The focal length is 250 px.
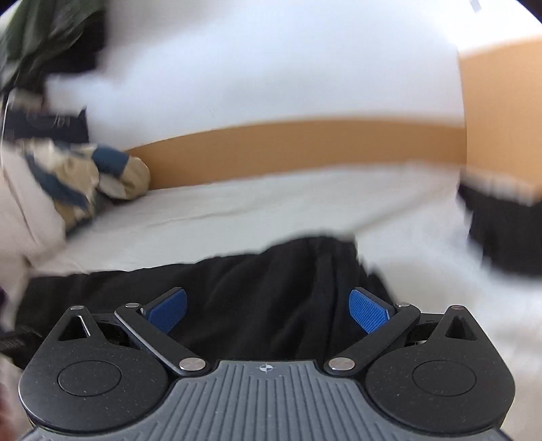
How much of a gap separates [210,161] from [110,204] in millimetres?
491

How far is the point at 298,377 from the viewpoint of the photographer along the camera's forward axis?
5.4 centimetres

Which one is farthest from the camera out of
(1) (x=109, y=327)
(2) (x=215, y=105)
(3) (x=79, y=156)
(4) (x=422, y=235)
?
(2) (x=215, y=105)

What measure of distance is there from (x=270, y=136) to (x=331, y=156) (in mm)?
241

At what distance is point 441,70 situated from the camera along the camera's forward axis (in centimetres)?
71.4

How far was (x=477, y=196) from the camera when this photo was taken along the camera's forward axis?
299 mm

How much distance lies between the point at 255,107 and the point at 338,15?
0.53 meters

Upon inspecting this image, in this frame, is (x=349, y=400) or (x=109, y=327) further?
(x=109, y=327)

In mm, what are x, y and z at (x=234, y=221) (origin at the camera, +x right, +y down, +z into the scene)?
(-73, -22, 580)

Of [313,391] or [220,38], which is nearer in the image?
[313,391]

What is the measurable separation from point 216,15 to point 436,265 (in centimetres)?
114.1

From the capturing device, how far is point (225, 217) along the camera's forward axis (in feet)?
2.00

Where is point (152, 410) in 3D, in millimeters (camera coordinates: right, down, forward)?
(-23, 37, 40)

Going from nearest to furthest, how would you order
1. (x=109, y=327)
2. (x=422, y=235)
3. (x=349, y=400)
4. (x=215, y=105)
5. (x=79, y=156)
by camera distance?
1. (x=349, y=400)
2. (x=109, y=327)
3. (x=422, y=235)
4. (x=79, y=156)
5. (x=215, y=105)

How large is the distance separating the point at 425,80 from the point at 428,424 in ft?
3.71

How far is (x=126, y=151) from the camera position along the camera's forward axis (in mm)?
1049

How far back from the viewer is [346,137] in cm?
88.7

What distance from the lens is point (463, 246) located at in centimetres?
34.1

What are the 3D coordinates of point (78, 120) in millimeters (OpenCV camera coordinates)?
(-1010, -590, 1012)

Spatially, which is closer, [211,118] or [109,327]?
[109,327]

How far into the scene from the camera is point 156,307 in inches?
3.89

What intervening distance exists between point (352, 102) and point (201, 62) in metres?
0.63

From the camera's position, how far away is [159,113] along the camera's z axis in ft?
3.24
